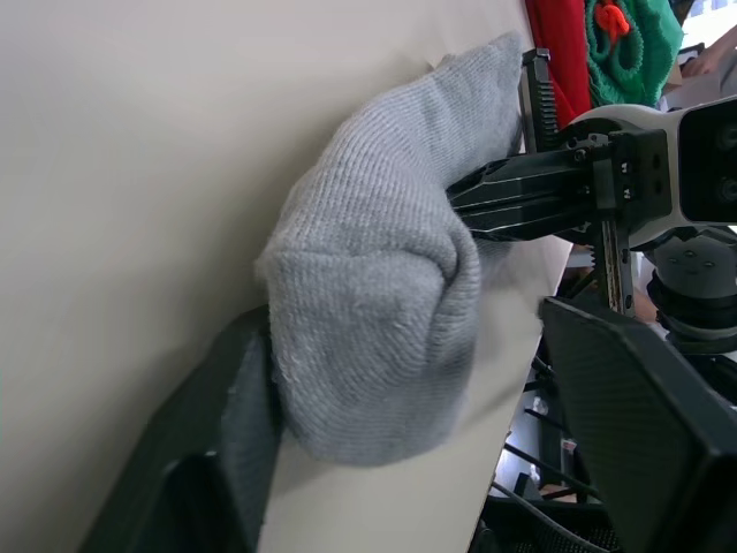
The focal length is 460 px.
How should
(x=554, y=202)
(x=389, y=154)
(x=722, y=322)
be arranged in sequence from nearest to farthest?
(x=389, y=154), (x=554, y=202), (x=722, y=322)

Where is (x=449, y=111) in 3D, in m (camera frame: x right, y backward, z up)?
(0.024, -0.132, 0.048)

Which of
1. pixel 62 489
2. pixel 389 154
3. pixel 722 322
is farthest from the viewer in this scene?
pixel 722 322

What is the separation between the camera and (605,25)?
0.37m

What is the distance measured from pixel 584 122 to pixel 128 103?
0.661 ft

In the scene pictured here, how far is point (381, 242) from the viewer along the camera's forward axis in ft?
0.27

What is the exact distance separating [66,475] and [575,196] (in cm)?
17.3

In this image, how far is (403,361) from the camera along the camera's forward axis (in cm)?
8.0

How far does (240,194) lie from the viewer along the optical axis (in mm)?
91

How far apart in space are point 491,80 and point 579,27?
0.26 meters

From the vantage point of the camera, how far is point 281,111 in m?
0.10

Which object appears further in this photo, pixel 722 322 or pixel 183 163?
pixel 722 322

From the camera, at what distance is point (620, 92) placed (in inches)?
15.58

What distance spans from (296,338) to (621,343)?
52mm

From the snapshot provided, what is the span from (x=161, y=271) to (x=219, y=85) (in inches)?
1.55

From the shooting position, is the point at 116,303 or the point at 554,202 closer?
the point at 116,303

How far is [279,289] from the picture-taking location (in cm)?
7.4

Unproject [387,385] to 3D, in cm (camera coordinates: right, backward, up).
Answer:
(0.4, -8.0, -1.9)

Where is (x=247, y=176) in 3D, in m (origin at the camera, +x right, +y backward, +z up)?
(-0.025, -0.093, 0.020)

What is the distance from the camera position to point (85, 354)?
2.76 inches

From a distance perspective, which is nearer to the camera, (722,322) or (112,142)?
(112,142)

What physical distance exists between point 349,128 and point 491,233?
7.5 centimetres

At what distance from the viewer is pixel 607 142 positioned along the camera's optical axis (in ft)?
0.59
